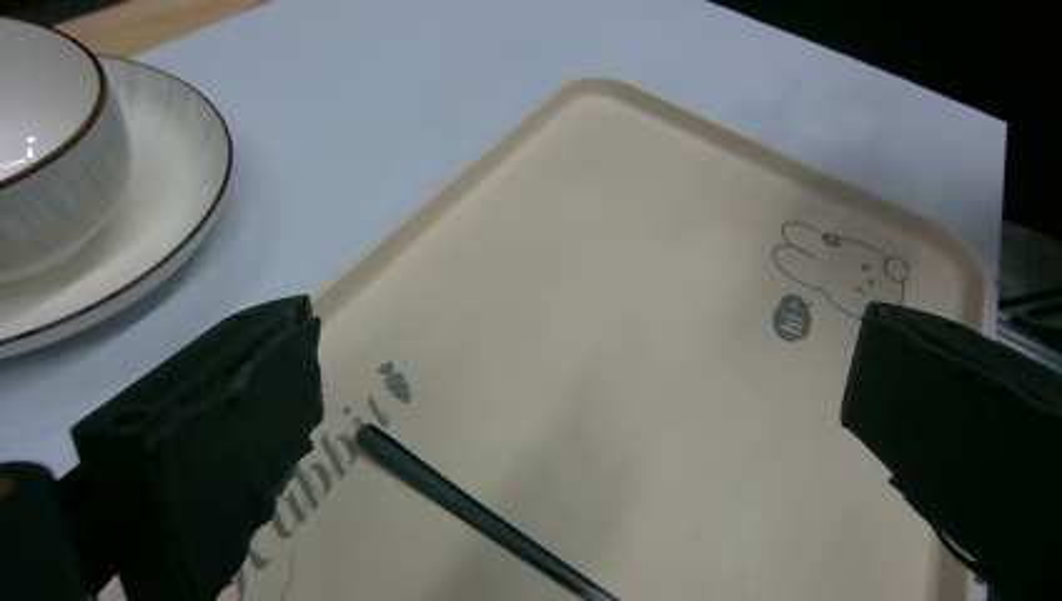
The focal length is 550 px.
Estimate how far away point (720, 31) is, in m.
0.45
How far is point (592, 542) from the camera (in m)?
0.19
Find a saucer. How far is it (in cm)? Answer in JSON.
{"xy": [76, 286], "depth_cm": 21.4}
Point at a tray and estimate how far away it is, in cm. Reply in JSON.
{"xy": [592, 329], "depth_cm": 24.9}
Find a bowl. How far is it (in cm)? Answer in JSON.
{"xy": [63, 91], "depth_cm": 21.7}
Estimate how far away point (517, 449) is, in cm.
21.0
